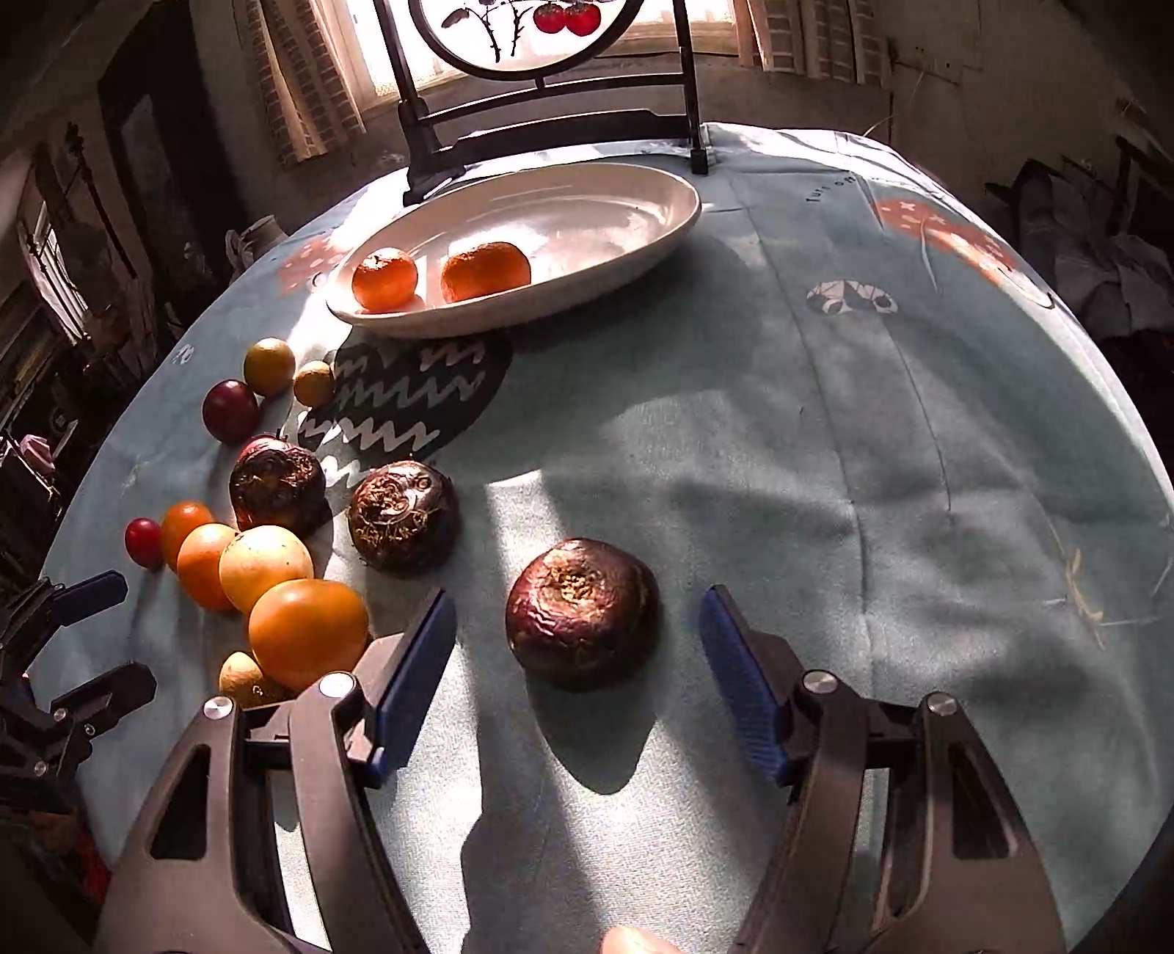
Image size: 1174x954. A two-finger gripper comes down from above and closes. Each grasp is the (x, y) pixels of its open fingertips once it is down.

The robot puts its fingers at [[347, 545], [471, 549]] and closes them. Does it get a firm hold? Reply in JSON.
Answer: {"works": true}

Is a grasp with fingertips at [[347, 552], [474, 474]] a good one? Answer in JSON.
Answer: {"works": true}

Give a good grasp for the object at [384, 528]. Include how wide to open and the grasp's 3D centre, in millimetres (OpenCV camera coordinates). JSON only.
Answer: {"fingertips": [[350, 586], [472, 465]], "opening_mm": 65, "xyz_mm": [-63, 17, 157]}

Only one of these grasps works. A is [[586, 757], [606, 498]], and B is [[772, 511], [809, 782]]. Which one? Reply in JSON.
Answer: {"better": "A", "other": "misses"}

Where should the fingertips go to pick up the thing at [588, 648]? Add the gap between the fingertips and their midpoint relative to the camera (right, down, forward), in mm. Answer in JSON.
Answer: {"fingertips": [[486, 676], [681, 553]], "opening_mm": 66, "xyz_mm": [1, 39, 123]}

